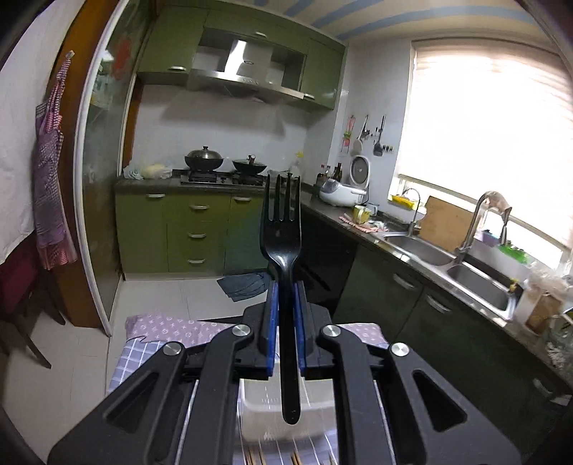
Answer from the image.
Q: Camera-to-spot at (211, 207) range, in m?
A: Approximately 1.54 m.
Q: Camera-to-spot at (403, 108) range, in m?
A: Approximately 1.27 m.
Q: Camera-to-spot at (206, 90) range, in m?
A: Approximately 1.57 m.
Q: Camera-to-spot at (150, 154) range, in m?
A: Approximately 1.62 m.
